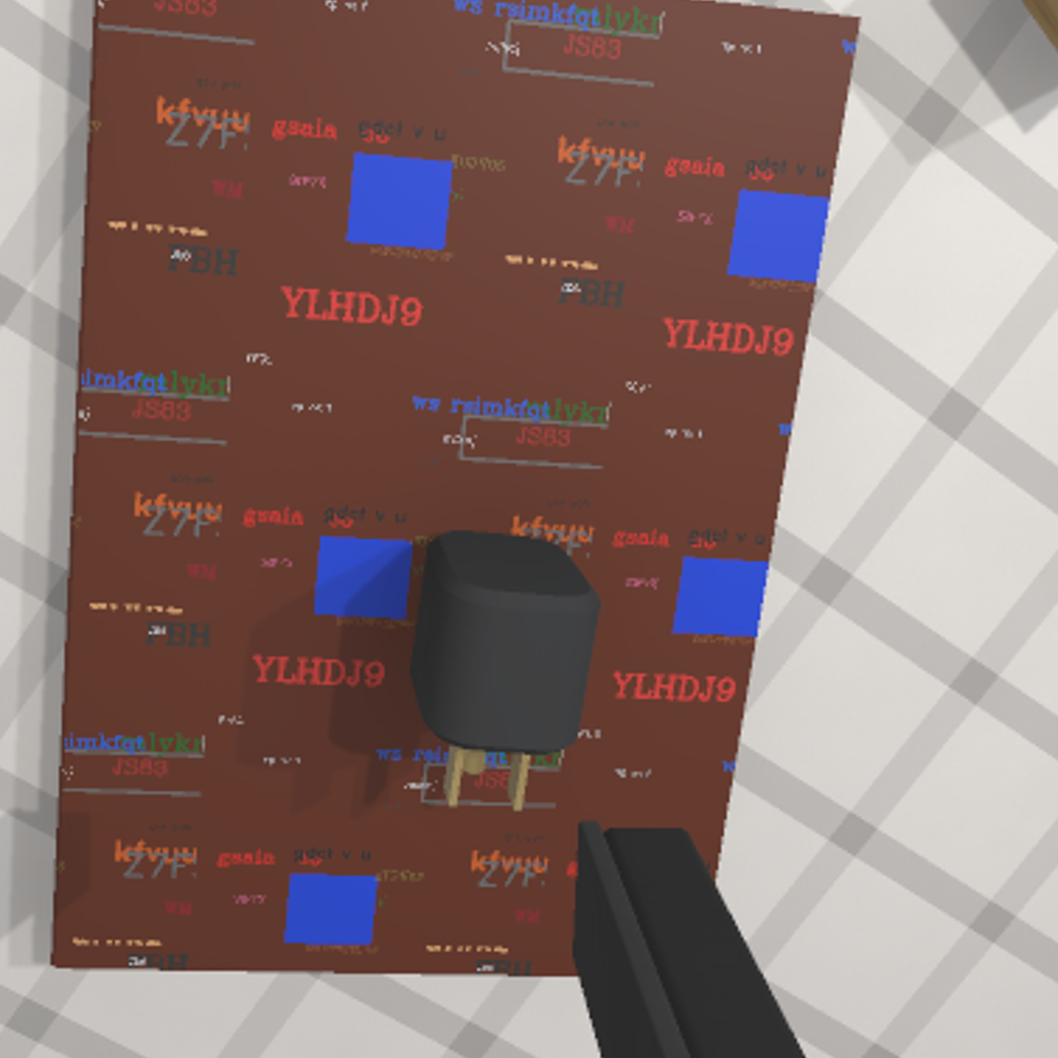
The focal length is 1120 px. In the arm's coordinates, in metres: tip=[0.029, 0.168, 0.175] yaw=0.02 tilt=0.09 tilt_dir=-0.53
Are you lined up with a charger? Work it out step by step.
Charger: at (500, 649)
Going straight down, the gripper lands at: (257, 504)
Error right in the image ≈ 0.043 m
Error up in the image ≈ -0.016 m
Image right, in the arm's axes = (cos(yaw), sin(yaw)) = (cos(0.02), sin(0.02)) = (1.000, 0.020)
Image up, in the arm's axes = (-sin(yaw), cos(yaw)) = (-0.020, 1.000)
Move = error right * image right + error up * image up = 0.043 * (1.000, 0.020) + (-0.016) * (-0.020, 1.000) = (0.043, -0.015) m
New position = tip + move = (0.029, 0.168) + (0.043, -0.015) = (0.072, 0.153) m
Length of the move = sqrt(0.043^2 + (-0.015)^2) = 0.046 m
Lined up (within 0.02 m)? 0.046 >= 0.02, so no
